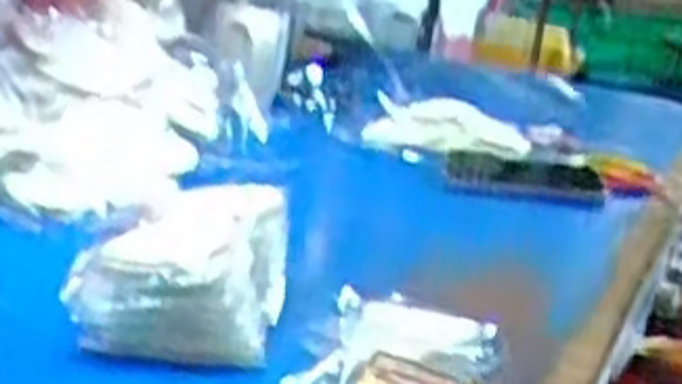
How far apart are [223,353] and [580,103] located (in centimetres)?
97.1

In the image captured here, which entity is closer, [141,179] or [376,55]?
[141,179]

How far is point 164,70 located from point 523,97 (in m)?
0.513

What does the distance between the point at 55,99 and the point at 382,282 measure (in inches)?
19.68

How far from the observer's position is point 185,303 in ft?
2.941

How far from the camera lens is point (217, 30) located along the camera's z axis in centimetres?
163.6

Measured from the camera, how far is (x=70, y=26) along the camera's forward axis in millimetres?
1428

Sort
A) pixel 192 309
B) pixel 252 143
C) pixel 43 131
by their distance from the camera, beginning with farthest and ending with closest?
pixel 252 143
pixel 43 131
pixel 192 309

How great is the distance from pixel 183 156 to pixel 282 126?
0.279 metres

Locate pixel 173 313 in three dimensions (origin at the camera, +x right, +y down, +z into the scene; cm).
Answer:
(-11.5, 8.4, 90.2)

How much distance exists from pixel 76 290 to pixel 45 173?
13.48 inches

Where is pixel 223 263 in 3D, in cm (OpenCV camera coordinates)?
(-8.0, 4.8, 89.1)

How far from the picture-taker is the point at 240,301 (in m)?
0.927

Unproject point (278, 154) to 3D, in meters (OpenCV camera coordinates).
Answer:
(-0.079, -0.047, 1.648)

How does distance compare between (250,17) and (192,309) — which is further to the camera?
(250,17)

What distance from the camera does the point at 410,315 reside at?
99.1 cm

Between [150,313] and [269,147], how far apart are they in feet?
2.433

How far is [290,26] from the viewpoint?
1.807 metres

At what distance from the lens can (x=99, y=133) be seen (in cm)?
133.2

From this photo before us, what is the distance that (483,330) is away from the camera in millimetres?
973

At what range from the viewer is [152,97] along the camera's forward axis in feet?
4.848

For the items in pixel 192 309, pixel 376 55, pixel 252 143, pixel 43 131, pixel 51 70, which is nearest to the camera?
pixel 192 309

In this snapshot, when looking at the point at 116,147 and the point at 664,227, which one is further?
the point at 664,227
